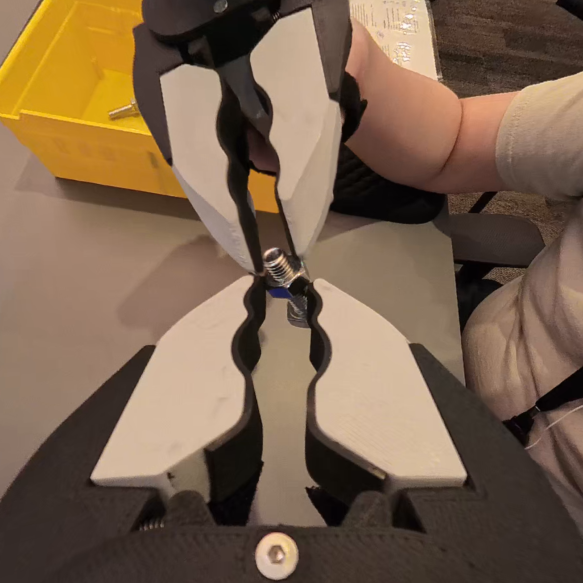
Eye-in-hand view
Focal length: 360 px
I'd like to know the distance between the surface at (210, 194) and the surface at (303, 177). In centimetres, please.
3.6 cm
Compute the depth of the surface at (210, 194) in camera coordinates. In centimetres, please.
13.6 cm
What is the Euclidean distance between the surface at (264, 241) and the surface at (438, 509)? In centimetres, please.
37.5 cm
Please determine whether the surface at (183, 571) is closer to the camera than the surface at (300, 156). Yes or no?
yes
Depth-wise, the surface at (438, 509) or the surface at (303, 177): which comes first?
the surface at (438, 509)
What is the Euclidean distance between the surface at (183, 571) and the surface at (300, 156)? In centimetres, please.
11.9 cm
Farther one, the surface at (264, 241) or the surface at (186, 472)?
the surface at (264, 241)
